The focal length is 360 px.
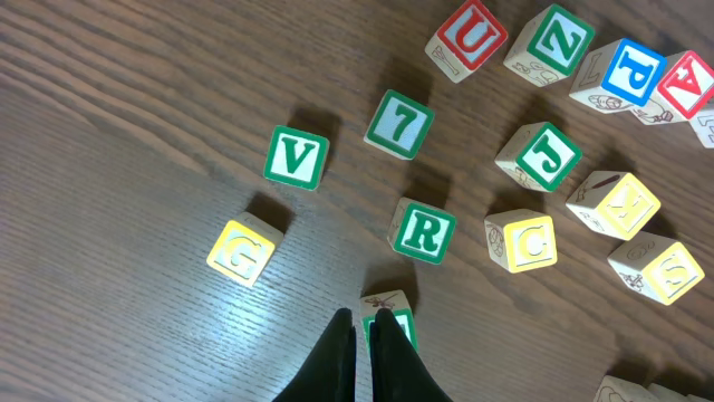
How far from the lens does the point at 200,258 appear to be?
23.4 centimetres

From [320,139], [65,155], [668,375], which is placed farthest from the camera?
[668,375]

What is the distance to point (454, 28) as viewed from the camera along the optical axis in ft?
0.639

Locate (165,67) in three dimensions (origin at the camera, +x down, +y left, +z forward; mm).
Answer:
(-81, 118, 219)

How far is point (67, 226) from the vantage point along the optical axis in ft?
0.747

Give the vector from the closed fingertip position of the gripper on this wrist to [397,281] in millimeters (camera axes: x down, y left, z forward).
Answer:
(20, -26, 146)

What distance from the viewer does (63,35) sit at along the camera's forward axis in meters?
0.214

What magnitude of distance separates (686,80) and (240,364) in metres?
0.323

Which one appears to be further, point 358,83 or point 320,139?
point 358,83

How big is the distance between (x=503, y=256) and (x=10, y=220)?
12.08 inches

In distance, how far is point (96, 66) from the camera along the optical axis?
0.217 metres

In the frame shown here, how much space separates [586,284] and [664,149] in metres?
0.103

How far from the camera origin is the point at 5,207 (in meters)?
0.225

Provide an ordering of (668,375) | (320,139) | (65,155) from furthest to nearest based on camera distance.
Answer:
(668,375), (65,155), (320,139)

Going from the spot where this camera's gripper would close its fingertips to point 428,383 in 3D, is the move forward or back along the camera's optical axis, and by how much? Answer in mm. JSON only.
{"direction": "back", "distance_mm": 36}

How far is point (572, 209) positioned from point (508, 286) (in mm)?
66

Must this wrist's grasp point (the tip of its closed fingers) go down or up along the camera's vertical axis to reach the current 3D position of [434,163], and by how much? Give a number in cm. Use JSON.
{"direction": "up", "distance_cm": 5.8}

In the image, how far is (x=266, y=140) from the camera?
0.744 ft

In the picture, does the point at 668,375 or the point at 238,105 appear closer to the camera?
the point at 238,105

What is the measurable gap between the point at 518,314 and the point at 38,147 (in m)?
0.327

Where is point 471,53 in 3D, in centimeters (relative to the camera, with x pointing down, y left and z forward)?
(-8.1, -6.1, 19.7)

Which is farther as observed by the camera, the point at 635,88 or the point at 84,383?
the point at 84,383

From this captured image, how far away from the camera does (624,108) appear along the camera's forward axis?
8.41 inches

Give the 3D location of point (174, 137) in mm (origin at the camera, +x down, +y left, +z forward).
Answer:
(-39, 115, 224)

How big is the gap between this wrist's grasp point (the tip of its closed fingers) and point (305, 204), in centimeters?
14.5

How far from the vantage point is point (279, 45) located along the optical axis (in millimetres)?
220

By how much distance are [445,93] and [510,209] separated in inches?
3.41
